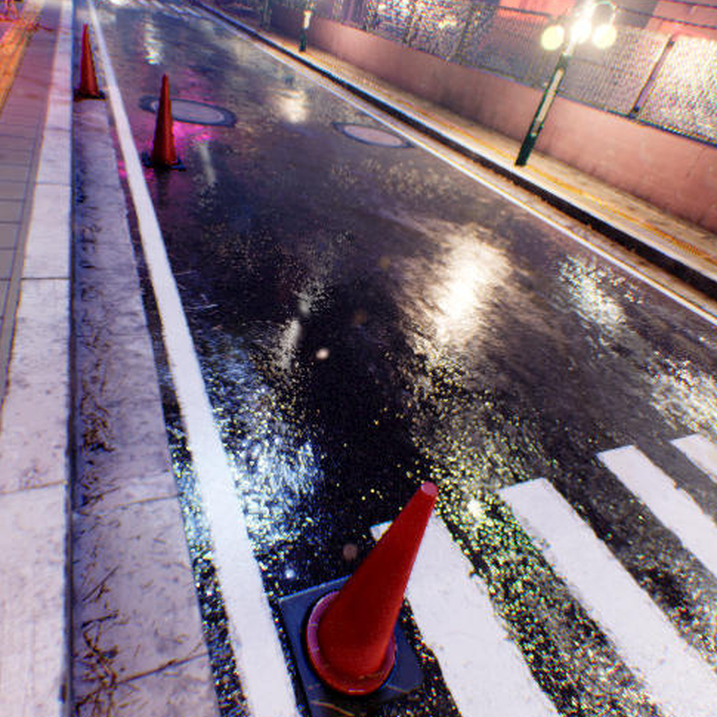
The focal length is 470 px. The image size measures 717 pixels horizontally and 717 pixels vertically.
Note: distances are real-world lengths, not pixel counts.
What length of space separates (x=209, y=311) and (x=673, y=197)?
7.64m

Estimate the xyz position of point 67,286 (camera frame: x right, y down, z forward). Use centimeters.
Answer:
(-158, -40, 245)

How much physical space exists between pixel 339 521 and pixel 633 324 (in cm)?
365

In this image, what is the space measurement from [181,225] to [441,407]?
8.48ft

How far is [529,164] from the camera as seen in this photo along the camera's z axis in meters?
8.33

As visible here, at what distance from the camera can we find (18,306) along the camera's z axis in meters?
2.23

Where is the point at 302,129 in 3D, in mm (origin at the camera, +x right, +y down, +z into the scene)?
(-934, -3777, 7460)

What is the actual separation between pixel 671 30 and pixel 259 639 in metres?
35.2

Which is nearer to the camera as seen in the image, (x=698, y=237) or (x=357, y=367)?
(x=357, y=367)

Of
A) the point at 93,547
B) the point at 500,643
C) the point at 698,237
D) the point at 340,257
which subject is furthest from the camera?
the point at 698,237

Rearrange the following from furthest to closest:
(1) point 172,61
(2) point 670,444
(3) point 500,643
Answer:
(1) point 172,61, (2) point 670,444, (3) point 500,643

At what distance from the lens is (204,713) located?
1429 millimetres

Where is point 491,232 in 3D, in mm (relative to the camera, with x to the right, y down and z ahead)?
(1542, -1492, 5547)

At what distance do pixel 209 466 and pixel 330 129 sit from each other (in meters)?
7.37

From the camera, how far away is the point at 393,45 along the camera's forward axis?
13.0m

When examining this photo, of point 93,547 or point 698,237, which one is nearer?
point 93,547

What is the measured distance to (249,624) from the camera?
1.65 m

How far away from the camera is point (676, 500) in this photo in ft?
8.90

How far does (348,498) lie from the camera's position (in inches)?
84.5

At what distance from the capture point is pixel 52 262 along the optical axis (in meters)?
2.58

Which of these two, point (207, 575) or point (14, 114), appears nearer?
point (207, 575)

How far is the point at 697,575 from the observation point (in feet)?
7.69

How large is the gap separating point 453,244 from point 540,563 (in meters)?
3.48
